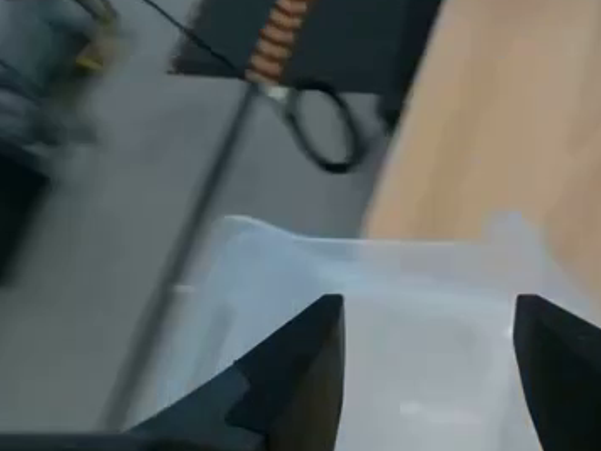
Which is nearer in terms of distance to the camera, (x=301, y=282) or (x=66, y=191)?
(x=301, y=282)

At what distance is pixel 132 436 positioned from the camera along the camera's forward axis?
38 millimetres

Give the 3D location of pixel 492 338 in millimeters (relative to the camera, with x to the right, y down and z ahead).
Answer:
(114, 68, 313)

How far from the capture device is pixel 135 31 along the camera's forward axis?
2478 mm

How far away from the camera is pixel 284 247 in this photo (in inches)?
11.93

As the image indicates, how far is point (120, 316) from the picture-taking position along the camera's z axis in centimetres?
187.9

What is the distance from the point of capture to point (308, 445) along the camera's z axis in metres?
0.079

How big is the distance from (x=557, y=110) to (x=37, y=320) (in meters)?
2.085

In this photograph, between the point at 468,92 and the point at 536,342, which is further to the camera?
the point at 468,92

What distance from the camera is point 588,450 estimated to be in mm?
70

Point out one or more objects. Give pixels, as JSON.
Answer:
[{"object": "clear basket", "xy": [407, 301]}]

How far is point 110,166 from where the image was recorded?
220.0 cm

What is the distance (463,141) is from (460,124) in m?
0.014

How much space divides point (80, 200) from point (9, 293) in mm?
433

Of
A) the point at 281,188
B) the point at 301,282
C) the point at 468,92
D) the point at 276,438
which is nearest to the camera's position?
the point at 276,438

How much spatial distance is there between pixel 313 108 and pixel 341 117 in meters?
0.121

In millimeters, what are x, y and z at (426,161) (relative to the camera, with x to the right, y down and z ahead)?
(91, -46, 384)

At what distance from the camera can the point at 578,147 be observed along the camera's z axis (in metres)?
0.331
